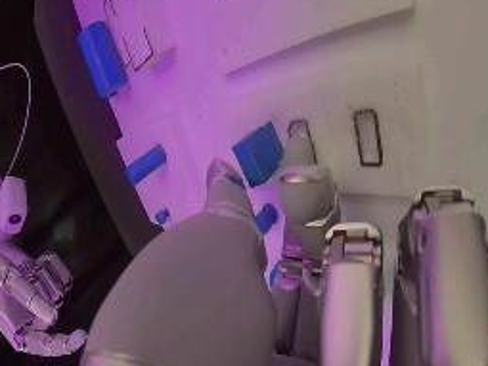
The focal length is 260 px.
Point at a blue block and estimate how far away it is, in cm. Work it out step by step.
Pixel: (96, 43)
Endpoints: (89, 25), (115, 93)
Size in pixels = sqrt((115 - 89)^2 + (93 - 25)^2) = 73 px
True size ≈ 6.3 cm
Distance from the camera = focal length * true size / size in pixels = 260 * 6.3 / 73 = 22.4 cm
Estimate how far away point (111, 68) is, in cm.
22.8
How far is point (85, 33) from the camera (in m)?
0.208
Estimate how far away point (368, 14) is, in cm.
8.9
